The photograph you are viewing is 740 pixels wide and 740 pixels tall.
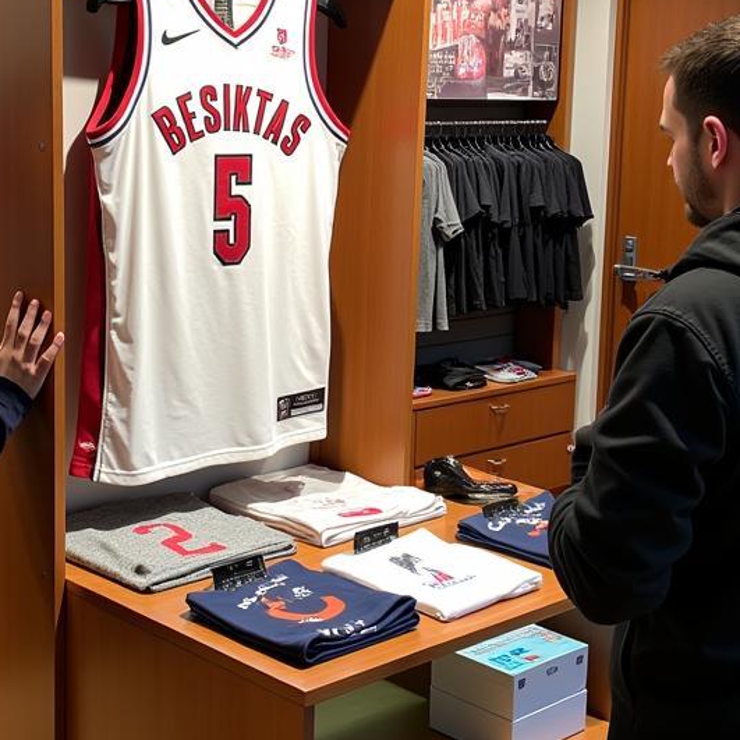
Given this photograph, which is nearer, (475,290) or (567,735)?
(567,735)

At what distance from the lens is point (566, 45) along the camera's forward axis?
19.4ft

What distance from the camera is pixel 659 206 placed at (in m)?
5.89

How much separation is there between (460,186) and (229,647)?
3.41 meters

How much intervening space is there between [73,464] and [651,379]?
3.84ft

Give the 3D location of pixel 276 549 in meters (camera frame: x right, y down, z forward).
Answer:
(-0.16, 0.31, 2.38)

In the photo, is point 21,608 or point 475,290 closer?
point 21,608

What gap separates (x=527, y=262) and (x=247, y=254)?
130 inches

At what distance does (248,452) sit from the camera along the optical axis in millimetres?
2518

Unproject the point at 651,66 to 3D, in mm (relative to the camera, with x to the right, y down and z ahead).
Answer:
(1198, -1294, 5834)

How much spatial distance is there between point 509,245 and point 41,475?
3.53 metres

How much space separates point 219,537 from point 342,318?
614 millimetres

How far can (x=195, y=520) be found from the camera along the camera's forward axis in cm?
248

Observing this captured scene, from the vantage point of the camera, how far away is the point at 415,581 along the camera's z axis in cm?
228

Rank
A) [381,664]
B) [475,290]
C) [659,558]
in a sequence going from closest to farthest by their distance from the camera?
[659,558]
[381,664]
[475,290]

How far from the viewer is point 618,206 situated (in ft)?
19.6

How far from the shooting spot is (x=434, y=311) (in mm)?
5173

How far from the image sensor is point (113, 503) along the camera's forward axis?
2.56 m

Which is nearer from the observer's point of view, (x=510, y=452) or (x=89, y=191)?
(x=89, y=191)

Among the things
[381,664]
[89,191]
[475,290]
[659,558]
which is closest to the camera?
[659,558]

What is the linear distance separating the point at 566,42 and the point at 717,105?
14.7 ft

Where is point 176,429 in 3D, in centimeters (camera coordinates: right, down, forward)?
(-34, 10, 240)

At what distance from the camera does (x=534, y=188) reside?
5486mm
